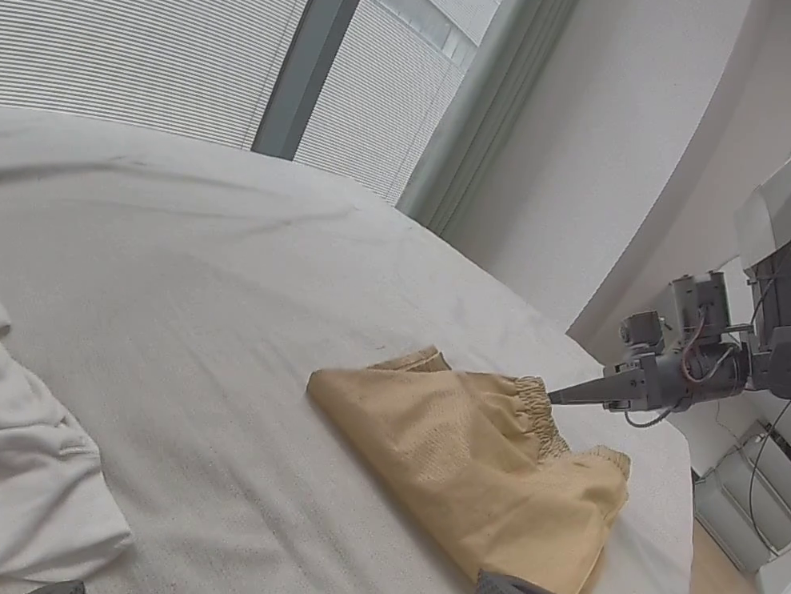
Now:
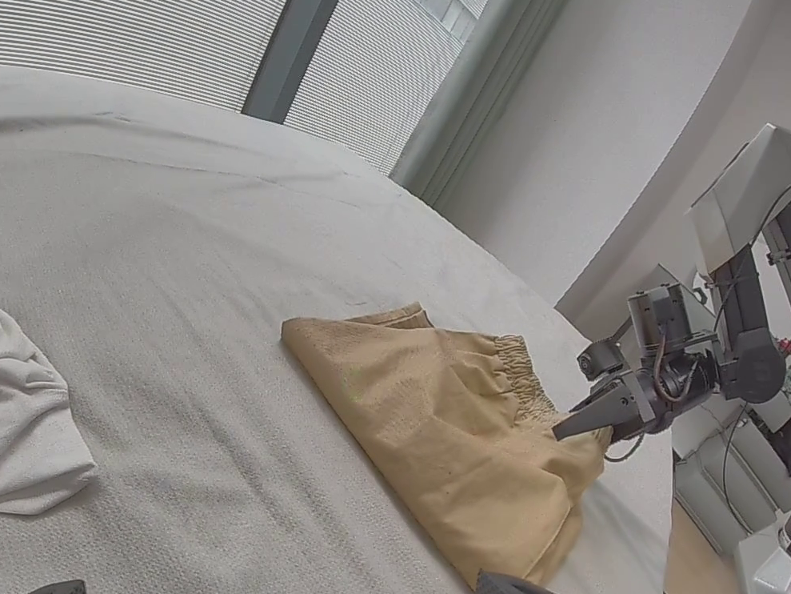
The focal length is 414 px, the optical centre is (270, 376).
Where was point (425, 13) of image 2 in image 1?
[425, 42]
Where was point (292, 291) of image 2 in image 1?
[313, 340]
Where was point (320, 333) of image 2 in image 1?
[347, 382]
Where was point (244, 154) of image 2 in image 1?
[258, 195]
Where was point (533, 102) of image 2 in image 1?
[537, 126]
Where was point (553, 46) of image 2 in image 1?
[554, 70]
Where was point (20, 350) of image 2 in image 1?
[51, 415]
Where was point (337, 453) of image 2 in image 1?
[365, 506]
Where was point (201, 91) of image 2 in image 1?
[210, 127]
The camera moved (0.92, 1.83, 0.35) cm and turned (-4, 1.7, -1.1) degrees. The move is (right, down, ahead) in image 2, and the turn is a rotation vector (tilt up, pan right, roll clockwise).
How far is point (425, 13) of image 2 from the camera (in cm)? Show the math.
In image 1: (425, 42)
Lens distortion: too large to triangulate
Depth ~ 119.6 cm
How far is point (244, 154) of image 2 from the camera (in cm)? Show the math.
In image 1: (258, 195)
Lens distortion: too large to triangulate
Depth ~ 71.6 cm
